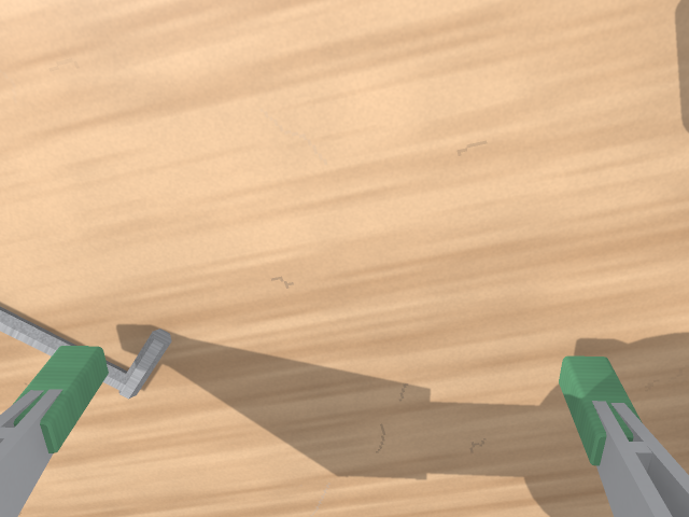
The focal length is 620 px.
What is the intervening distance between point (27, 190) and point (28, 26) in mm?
34

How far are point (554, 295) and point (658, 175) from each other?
0.106 feet

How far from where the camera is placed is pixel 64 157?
4.99 inches

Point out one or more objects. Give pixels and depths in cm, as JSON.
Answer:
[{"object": "hex key", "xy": [40, 335], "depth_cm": 14.6}]

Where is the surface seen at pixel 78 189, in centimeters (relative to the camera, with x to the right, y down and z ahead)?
(-5.5, -1.4, 13.0)

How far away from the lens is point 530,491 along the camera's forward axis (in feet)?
0.533

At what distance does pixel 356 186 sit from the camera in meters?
0.124

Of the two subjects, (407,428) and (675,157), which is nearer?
(675,157)

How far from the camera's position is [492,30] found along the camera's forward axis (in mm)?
107

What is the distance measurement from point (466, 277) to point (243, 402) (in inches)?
2.55

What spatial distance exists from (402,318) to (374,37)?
0.200 feet

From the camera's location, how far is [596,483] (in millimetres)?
159

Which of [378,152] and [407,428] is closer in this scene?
[378,152]

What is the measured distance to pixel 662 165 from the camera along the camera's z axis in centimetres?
11.6

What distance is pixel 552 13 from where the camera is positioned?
105 mm

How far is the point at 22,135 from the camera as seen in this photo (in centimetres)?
12.5

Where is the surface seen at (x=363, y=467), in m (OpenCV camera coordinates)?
(0.005, 0.056, 0.163)
